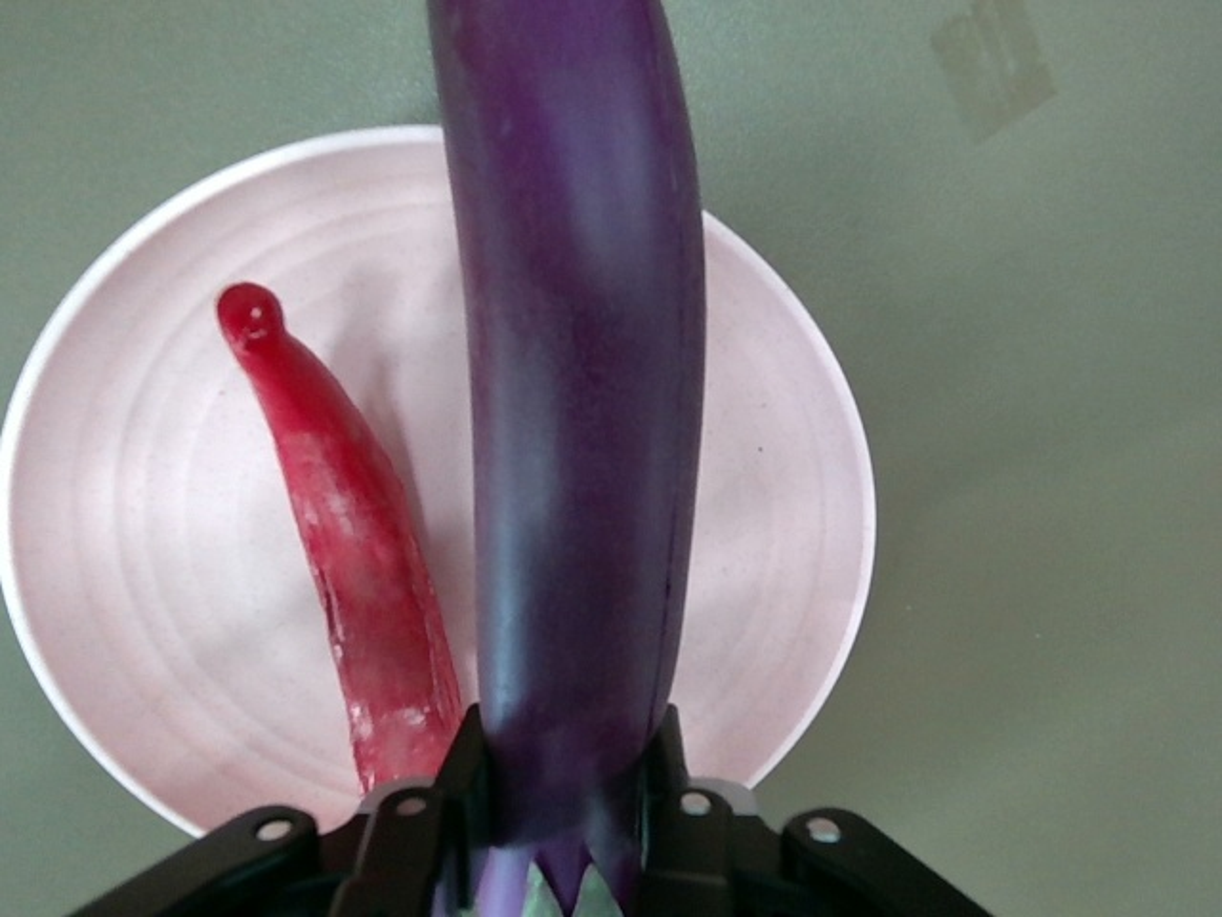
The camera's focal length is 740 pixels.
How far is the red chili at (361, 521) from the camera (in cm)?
15.3
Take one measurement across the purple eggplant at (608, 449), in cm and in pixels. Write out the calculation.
True span ≈ 3.5 cm
Opposite edges: (474, 457), (697, 444)
Apparent span = √((697 - 474)² + (457 - 444)²) = 223 px
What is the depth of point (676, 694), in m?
0.214
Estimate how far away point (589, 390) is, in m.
0.106
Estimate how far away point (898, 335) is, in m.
0.193
